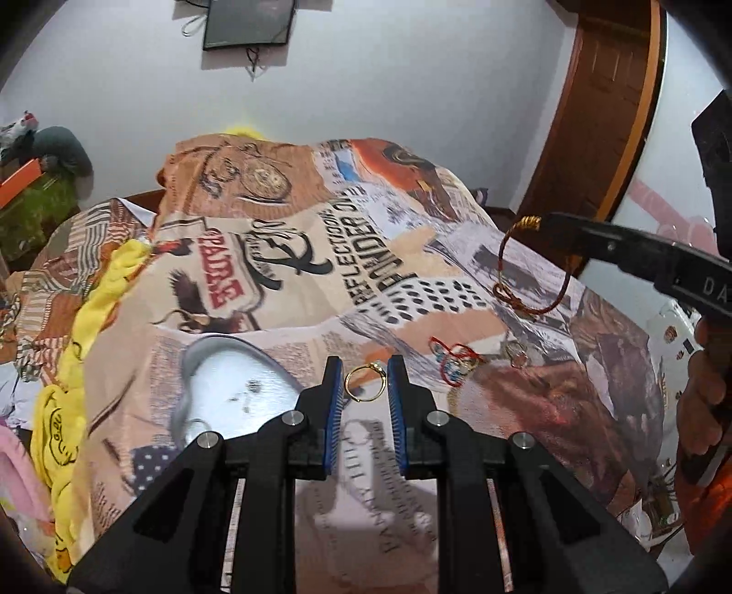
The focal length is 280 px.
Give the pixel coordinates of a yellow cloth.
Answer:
[92,329]

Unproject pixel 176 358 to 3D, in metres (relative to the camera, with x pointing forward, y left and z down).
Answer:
(0.200, 0.166, 0.056)

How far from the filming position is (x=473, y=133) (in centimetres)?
152.4

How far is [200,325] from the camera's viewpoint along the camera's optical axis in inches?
9.36

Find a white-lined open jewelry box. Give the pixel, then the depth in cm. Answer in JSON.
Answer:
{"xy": [238, 384], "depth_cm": 18.1}

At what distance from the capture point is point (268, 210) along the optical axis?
51.9 cm

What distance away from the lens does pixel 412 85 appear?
1200mm

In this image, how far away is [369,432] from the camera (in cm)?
16.0

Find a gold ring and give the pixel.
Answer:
(363, 384)

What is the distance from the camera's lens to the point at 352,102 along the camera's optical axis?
3.941ft

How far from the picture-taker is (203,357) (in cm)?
19.1

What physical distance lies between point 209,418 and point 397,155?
796 millimetres

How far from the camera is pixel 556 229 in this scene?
0.358ft

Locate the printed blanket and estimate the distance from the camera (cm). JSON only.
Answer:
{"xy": [411, 255], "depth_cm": 31.8}

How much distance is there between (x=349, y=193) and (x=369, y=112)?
110.4cm

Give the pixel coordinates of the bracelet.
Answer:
(533, 270)

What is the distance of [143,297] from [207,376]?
13.1cm

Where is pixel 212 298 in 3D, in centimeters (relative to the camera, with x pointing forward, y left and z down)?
(26.4, 16.1, 0.4)

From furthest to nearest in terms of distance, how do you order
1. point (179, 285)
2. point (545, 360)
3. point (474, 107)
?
1. point (474, 107)
2. point (179, 285)
3. point (545, 360)

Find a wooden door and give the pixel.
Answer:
(603,114)

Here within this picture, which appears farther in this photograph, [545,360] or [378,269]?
[378,269]

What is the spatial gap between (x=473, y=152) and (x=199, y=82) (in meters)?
1.688

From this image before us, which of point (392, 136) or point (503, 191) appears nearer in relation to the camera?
point (392, 136)
